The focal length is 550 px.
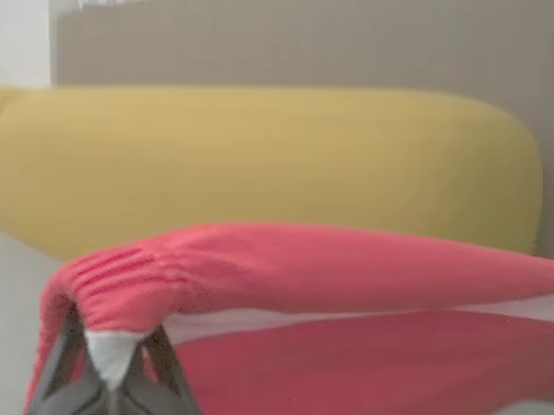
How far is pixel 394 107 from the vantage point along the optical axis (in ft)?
2.38

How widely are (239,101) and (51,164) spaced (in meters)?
0.49

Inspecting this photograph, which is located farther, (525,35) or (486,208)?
(525,35)

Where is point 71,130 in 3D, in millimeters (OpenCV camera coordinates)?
(-407, -163, 1077)

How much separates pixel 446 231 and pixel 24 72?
1552 millimetres

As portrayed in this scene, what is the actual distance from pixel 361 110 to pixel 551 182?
303 mm

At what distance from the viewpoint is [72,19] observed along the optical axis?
156.7cm

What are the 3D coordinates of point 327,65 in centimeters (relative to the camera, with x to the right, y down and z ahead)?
(8.2, -24.9, 106.9)

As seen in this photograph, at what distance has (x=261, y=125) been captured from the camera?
2.630 ft

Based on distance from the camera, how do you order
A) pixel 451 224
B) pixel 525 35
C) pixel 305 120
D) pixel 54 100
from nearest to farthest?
1. pixel 451 224
2. pixel 305 120
3. pixel 525 35
4. pixel 54 100

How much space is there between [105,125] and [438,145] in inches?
23.49

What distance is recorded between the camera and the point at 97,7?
1484mm

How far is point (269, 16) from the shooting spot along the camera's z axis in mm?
1139

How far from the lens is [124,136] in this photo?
0.97 meters

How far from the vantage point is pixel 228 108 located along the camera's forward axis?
0.86 m

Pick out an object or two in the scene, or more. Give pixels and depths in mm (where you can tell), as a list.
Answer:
- beige wall panel [515,14]: 879 mm
- red garment [359,372]

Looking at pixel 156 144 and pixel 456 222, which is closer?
pixel 456 222

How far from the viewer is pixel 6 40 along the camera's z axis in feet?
5.88
